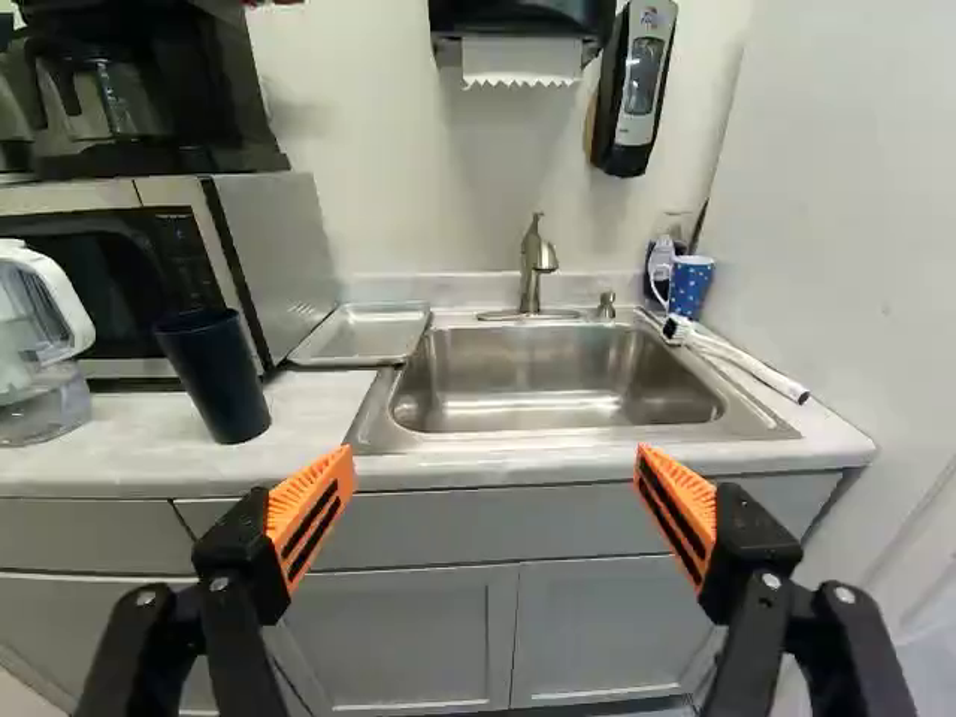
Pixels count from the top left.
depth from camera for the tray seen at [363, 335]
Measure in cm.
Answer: about 73.4 cm
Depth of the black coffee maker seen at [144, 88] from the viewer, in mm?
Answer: about 470 mm
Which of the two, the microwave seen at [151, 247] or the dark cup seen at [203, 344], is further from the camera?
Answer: the microwave
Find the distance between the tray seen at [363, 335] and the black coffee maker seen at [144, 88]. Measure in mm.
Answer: about 471 mm
